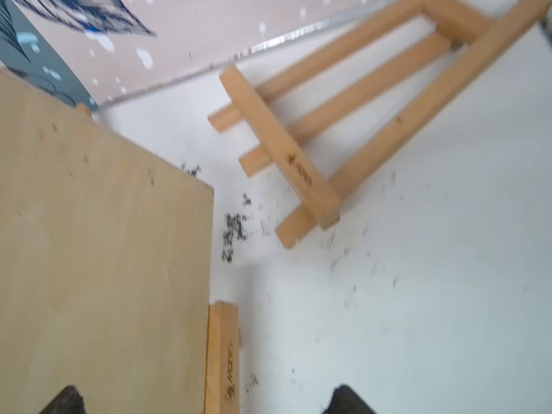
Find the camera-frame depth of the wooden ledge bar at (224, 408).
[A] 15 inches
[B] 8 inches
[B]
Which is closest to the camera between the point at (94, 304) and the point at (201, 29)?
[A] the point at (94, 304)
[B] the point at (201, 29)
[A]
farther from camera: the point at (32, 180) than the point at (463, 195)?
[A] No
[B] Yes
[A]
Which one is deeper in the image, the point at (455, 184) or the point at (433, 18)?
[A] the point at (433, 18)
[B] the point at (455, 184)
[A]
